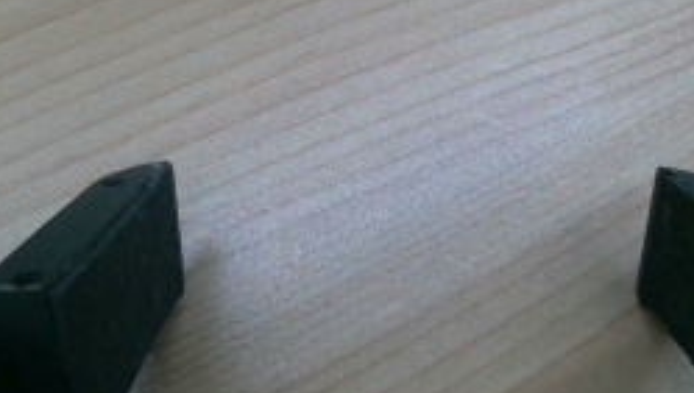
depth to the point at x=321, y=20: 5 inches
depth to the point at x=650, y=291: 4 inches
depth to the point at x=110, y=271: 3 inches
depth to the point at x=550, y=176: 5 inches
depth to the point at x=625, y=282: 4 inches
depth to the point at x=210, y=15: 5 inches
